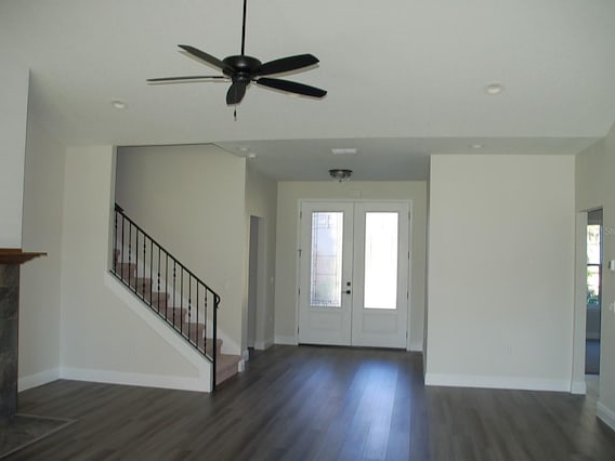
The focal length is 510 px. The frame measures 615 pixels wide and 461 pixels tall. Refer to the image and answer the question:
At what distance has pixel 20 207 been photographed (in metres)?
4.77

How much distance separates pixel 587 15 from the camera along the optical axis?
3833 mm

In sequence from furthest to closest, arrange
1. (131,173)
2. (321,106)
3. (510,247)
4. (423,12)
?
(131,173) → (510,247) → (321,106) → (423,12)

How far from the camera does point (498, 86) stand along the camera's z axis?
4.57 metres

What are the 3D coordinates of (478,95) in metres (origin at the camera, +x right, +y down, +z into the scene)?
(1.57, -1.24, 4.74)

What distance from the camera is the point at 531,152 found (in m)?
6.17

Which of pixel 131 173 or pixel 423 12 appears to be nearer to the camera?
pixel 423 12

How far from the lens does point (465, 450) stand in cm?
429

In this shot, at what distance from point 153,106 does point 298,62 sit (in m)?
2.79

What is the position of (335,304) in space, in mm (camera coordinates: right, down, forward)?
(473, 1274, 8810)

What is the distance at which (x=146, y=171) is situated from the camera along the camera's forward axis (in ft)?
24.5

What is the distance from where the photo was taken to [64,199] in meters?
6.36

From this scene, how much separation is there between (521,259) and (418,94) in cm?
274

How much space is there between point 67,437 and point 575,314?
5.62 metres

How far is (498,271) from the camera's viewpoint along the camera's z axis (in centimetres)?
635

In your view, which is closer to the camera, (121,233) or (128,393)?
(128,393)

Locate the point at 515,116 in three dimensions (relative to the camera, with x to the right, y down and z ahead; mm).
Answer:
(2043, -1120, 5049)

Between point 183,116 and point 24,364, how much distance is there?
131 inches

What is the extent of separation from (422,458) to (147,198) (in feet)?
17.0

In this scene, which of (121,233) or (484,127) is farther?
(121,233)

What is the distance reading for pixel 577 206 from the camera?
6.18m

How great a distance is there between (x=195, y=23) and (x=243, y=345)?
4.43 meters

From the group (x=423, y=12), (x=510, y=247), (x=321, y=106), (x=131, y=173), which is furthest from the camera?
(x=131, y=173)
